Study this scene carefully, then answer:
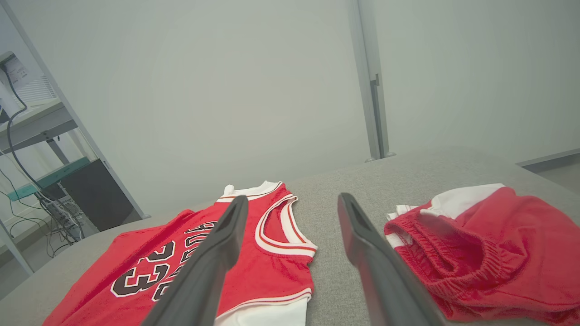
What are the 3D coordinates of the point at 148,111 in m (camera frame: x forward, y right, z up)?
(0.709, -0.447, 0.161)

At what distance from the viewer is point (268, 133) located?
73.5 centimetres

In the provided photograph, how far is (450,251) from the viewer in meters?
0.204

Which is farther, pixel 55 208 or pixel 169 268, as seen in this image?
pixel 55 208

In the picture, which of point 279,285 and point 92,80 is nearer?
point 279,285

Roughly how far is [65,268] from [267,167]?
557 mm

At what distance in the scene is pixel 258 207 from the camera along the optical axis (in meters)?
0.410

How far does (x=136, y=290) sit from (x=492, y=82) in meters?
0.973

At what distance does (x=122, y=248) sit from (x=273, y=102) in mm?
522

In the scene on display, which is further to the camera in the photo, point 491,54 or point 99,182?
point 99,182

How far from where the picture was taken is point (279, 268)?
0.268m

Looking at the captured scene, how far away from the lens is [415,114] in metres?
0.695

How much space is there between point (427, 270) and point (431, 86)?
63.0cm

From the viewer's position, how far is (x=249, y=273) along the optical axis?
274 millimetres

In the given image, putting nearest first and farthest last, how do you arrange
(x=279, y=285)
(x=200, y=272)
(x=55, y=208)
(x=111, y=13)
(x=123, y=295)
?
(x=200, y=272), (x=279, y=285), (x=123, y=295), (x=111, y=13), (x=55, y=208)

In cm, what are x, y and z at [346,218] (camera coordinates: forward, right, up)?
(9.0, 2.3, -2.3)

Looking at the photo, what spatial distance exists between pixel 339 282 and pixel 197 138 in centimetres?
66.4

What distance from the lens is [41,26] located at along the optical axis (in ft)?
1.830

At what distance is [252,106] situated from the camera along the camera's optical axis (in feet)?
2.305

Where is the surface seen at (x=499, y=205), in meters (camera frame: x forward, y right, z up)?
(0.225, 0.218, -0.045)

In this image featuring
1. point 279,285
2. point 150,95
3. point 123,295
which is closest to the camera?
point 279,285

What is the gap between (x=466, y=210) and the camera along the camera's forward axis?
0.237 metres

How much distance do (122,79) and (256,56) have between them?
40.9 centimetres
